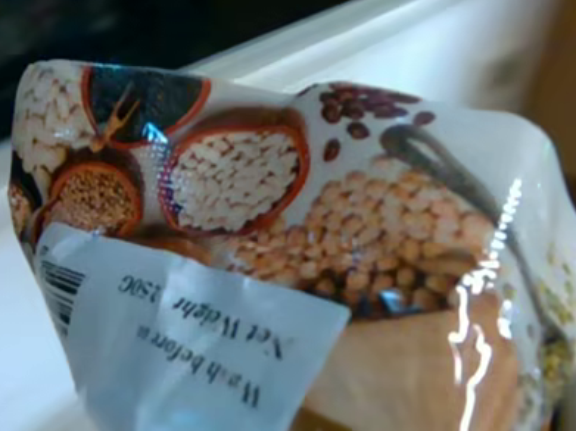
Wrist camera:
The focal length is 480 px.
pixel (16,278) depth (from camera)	336 mm
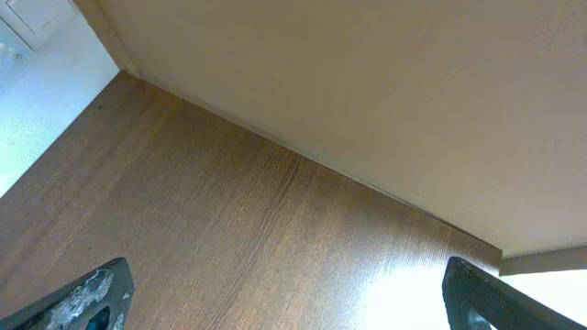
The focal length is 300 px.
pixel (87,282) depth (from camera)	73 mm
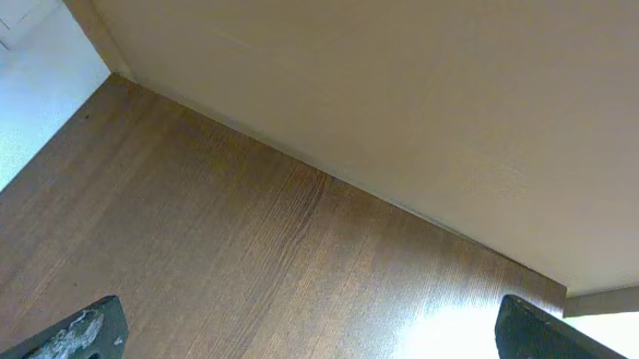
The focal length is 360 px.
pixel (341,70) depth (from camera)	354 mm
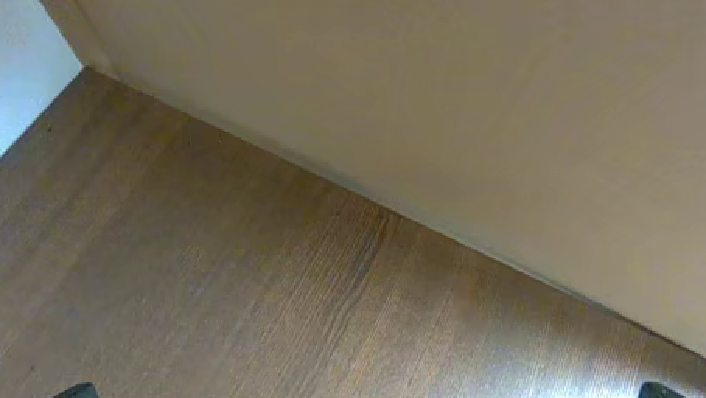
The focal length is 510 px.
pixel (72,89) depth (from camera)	609 mm
